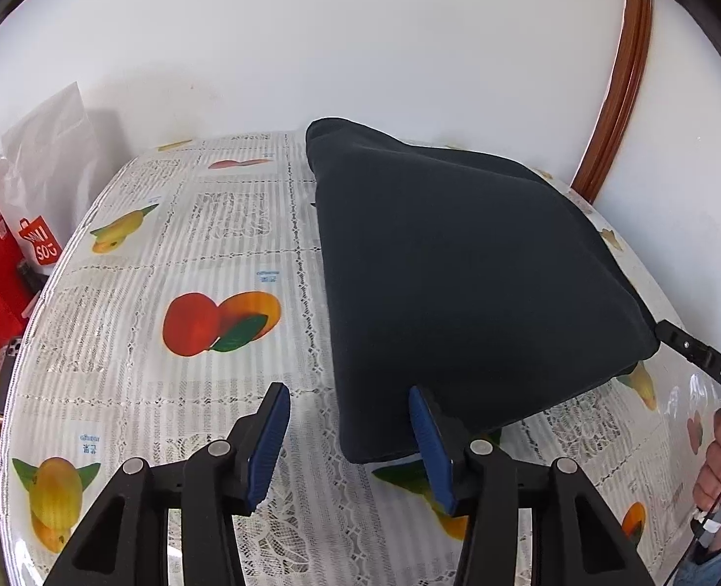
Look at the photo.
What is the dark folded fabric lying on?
A table cover printed with fruit
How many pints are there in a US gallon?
8 pints
Estimate the depth separation of the fruit-print tablecloth @ 196,247 relative to the dark navy folded garment @ 457,276.
Just about 65 millimetres.
From this vantage point, how far off is the point at 131,199?
252 millimetres, roughly.
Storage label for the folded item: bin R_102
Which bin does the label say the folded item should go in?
R_102
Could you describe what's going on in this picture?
A dark piece of fabric, folded into a rough wedge shape, lies on a table covered with a white, fruit-printed cloth. Two black gripper jaws with blue tips reach in from the bottom, and part of a person's hand shows at the right edge. A whitish plastic bag with a red logo sits at the left, against a pale wall.
By how much does the camera's distance to the point at 536,237 exceed its distance to the point at 380,529?
75 millimetres more distance.
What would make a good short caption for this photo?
Blue-tipped grippers reach toward a dark folded cloth on a fruit-patterned table.
